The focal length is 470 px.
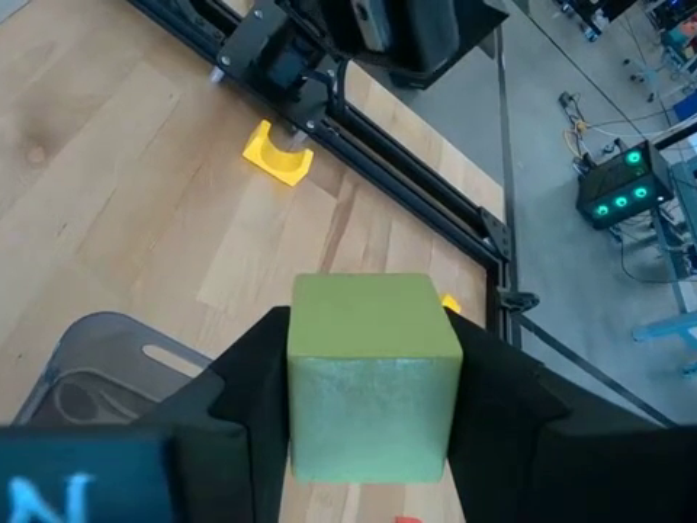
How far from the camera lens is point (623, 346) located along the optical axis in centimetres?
294.3

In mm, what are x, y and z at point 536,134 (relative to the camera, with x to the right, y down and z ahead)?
(1402, -956, 3642)

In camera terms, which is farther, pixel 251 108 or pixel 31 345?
pixel 251 108

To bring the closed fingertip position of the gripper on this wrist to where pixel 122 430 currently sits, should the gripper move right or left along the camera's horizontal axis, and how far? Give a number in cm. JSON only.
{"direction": "left", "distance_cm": 1.9}

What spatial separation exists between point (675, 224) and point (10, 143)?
4013 millimetres

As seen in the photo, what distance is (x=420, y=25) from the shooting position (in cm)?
17.9

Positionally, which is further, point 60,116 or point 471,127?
point 471,127

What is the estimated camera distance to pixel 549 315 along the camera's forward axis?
256.9 centimetres

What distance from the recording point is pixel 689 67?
5029mm

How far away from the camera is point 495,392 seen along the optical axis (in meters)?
0.074

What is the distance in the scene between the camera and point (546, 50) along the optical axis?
15.564 ft

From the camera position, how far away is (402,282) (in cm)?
10.8

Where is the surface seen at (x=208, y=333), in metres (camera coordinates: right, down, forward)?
(-0.109, 0.056, 0.356)

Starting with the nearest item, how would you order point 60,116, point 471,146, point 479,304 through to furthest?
1. point 60,116
2. point 479,304
3. point 471,146

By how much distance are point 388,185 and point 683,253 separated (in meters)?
3.509

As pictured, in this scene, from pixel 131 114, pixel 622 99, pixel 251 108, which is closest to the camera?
pixel 131 114

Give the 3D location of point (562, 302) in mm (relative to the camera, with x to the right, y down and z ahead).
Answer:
(1188, 231, 2723)

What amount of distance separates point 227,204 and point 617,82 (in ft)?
19.547

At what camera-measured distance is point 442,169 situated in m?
0.679

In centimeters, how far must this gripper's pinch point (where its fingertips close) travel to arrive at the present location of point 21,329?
26.7

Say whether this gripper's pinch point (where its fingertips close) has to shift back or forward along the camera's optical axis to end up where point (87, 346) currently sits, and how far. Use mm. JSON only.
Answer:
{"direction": "forward", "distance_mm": 148}

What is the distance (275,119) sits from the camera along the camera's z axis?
50.1 cm

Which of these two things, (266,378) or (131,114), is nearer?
(266,378)

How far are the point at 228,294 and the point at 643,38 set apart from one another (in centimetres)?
694.6

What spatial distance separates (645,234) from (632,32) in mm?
3564

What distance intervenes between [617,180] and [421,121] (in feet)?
10.816

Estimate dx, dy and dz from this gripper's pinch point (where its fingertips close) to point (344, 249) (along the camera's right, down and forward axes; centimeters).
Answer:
(-0.6, -3.1, 38.1)
